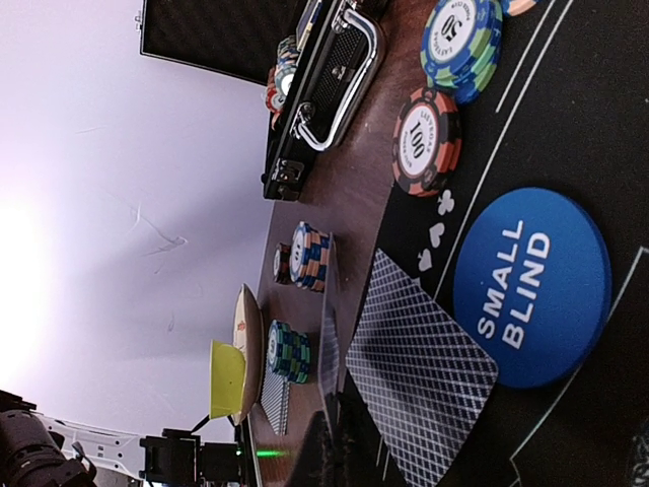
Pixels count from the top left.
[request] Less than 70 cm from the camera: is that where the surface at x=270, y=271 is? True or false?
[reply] True.
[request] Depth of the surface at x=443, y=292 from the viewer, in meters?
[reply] 0.105 m.
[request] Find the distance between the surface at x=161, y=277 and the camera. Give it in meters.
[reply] 0.530 m.
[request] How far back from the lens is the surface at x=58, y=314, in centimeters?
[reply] 49.1 cm.
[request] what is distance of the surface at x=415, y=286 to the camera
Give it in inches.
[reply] 4.6 in.
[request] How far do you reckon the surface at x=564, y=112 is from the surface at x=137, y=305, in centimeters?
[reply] 62.7 cm.
